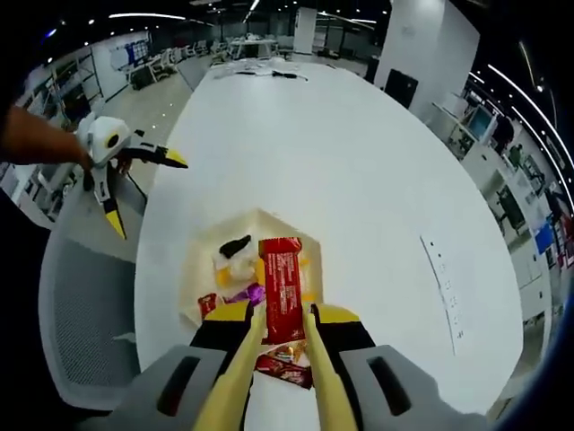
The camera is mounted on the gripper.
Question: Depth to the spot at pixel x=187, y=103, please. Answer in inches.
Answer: 24.1 inches

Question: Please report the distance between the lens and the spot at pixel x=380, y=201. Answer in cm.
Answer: 38.4 centimeters

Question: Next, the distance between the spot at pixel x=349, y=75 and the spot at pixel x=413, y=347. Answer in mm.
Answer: 1634 millimeters

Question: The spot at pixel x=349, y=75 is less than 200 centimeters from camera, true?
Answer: yep

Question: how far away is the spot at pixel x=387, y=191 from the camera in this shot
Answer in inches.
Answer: 15.9 inches

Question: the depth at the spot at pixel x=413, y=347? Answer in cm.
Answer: 21.7 centimeters

